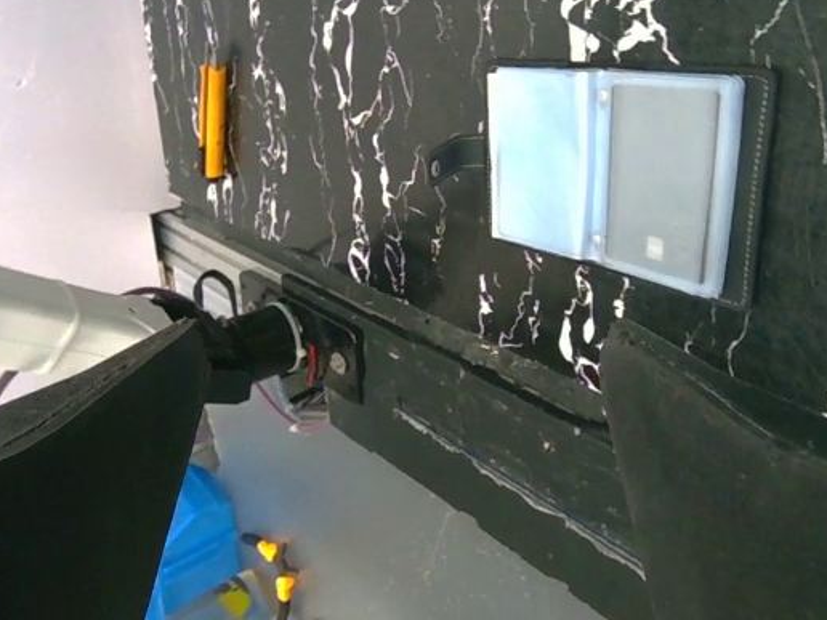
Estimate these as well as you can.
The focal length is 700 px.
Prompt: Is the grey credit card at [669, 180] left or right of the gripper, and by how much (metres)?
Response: right by 0.119

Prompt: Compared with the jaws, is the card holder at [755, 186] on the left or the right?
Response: right

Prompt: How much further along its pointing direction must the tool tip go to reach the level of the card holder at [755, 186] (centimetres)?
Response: 11.8

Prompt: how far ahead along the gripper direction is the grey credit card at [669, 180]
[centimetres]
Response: 13.6

